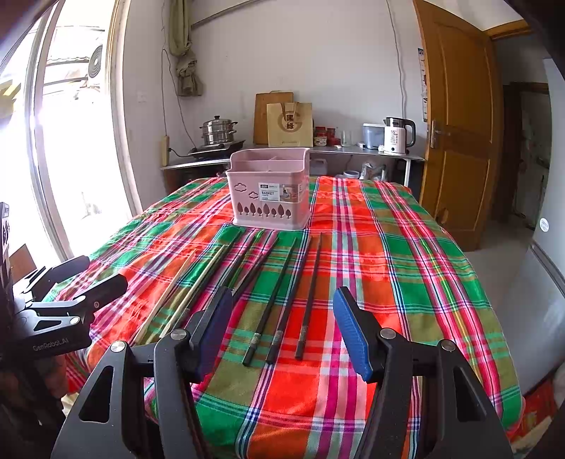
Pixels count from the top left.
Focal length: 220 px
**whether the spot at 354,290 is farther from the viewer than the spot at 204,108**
nope

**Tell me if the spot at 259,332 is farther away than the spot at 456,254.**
nope

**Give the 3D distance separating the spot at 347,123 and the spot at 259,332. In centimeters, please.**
169.8 cm

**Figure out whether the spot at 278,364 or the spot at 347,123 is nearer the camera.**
the spot at 278,364

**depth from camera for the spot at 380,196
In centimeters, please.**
54.0 cm

